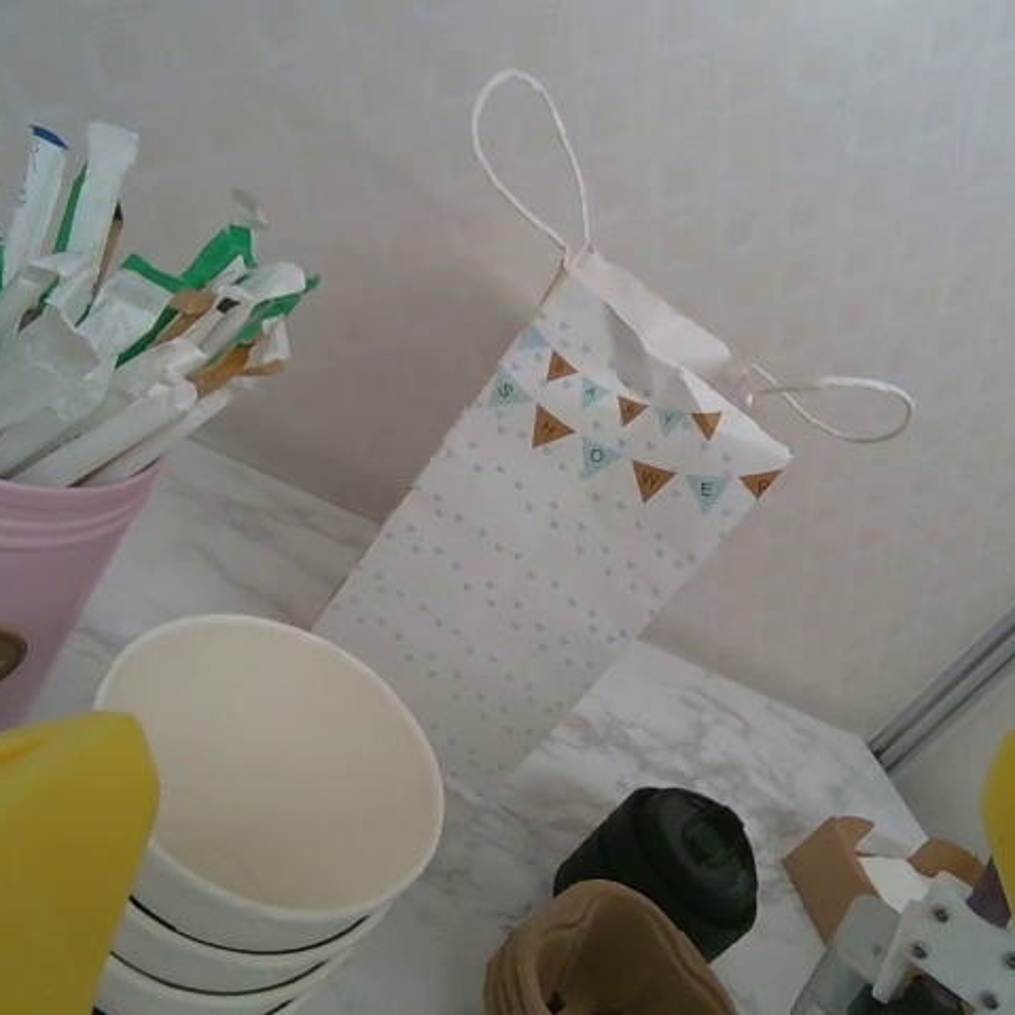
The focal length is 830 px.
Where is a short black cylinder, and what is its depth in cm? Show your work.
Position in the image: (666, 859)
Edge pixels: (595, 829), (756, 900)
Apparent size = sqrt((756 - 595)^2 + (900 - 829)^2) = 176 px
Physical size: about 9.0 cm
Distance = focal length * physical size / apparent size = 830 * 9.0 / 176 = 42.4 cm
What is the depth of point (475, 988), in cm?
37.1
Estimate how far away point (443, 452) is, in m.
0.33
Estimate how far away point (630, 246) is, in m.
0.59
